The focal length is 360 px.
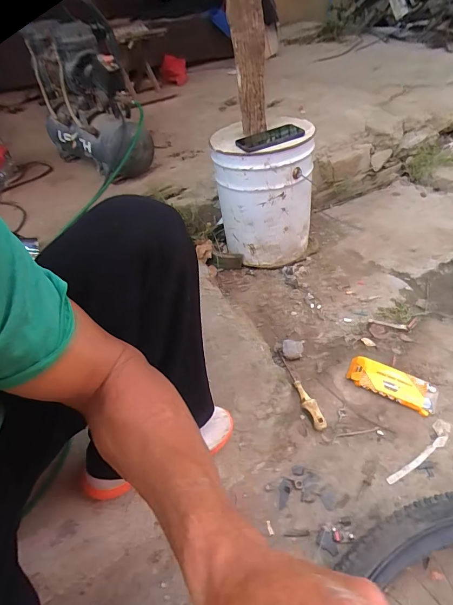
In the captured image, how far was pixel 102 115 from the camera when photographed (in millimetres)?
1182

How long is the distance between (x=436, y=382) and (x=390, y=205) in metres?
0.859

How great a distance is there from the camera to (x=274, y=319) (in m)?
0.992

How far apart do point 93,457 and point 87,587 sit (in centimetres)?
22.1

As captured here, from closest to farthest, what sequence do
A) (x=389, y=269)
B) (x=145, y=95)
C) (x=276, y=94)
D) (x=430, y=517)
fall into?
(x=430, y=517) < (x=389, y=269) < (x=276, y=94) < (x=145, y=95)

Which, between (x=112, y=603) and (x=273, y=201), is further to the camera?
(x=273, y=201)

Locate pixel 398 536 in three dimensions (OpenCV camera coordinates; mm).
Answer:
(262, 356, 550)

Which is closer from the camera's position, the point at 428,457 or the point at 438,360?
the point at 428,457

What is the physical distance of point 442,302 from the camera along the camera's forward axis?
102.5 cm

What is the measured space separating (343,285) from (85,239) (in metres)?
0.826

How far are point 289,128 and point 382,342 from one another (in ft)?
2.021

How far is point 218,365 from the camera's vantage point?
821mm

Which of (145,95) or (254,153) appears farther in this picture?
(145,95)

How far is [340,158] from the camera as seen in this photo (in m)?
1.493

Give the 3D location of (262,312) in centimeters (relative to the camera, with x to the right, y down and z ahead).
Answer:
(10.2, 2.8, 101.4)

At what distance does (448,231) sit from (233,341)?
1005 millimetres

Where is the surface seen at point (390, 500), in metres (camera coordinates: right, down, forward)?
(0.297, 0.358, 0.655)

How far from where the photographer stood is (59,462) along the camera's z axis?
0.664 m

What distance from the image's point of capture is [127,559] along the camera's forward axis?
24.32 inches

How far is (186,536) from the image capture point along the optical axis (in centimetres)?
21.4

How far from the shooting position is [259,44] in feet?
2.766

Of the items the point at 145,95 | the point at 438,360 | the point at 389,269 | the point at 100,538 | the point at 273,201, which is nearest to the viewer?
the point at 100,538

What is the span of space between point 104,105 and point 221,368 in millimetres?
918
